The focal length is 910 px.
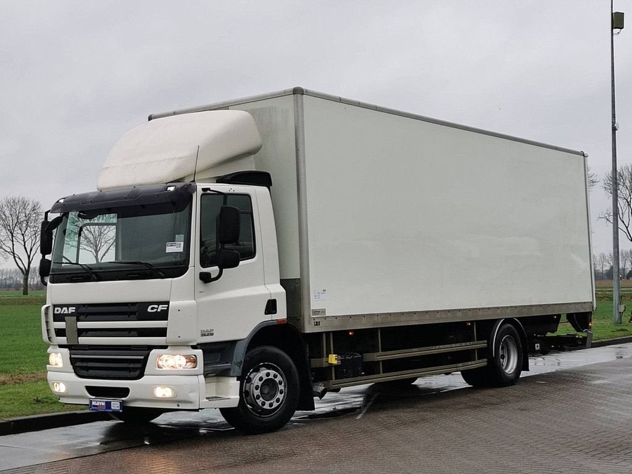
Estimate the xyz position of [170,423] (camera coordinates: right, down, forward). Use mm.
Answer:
(-1876, 2409, 11734)

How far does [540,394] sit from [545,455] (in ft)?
16.8

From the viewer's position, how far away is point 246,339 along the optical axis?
1005 cm

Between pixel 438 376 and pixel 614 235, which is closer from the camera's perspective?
pixel 438 376

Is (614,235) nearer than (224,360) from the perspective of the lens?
No

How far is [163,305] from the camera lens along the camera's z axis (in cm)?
952

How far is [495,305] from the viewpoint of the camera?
14.2m

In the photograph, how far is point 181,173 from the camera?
33.3ft

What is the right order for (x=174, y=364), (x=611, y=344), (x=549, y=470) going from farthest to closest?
(x=611, y=344) > (x=174, y=364) > (x=549, y=470)

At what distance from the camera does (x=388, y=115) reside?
488 inches

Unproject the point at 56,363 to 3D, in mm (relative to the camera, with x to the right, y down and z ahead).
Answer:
(-2970, 1452, 10406)

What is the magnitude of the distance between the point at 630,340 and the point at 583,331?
1011 cm

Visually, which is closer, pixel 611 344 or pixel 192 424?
pixel 192 424

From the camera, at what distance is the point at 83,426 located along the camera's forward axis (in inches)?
451

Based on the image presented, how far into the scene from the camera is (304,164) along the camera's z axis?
10.8m

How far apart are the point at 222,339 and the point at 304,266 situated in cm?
145

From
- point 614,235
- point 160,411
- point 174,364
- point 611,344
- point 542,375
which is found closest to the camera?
point 174,364

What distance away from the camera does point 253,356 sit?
10.2m

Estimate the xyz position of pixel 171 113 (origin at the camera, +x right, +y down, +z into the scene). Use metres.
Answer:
(-1.92, -1.65, 12.13)

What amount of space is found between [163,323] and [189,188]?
1.47 metres

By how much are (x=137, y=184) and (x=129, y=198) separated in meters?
0.43

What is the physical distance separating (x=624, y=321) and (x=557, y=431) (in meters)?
24.9

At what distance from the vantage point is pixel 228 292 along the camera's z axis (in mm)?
9977
